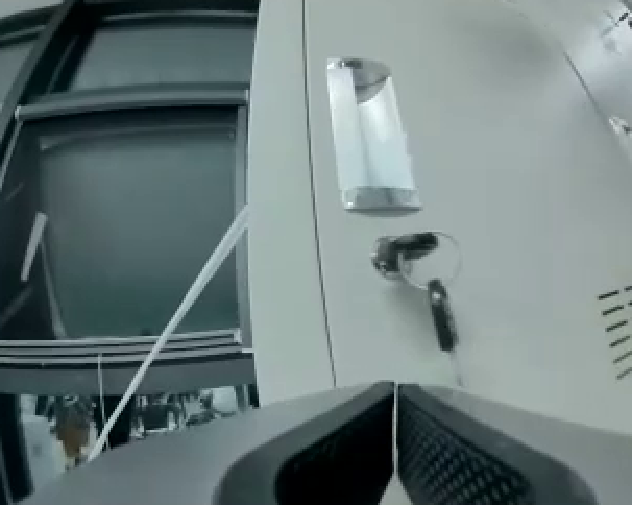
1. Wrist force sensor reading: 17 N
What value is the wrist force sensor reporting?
The wrist force sensor is reporting 17 N.
2. How far is the key at (x=445, y=322) to the spot at pixel (x=464, y=232)?
5.1 centimeters
3. Tell me how far into the scene the key at (x=445, y=322) sits, measured from the camera.
13.0 centimeters
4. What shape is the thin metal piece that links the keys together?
A round ring
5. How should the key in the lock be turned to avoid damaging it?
Grip it firmly by its head and turn it gently without bending it.
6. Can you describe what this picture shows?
A robot gripper points toward a pale cabinet door with a recessed handle and a lock with keys hanging from it, next to a dark window with a white pole slanting across it.
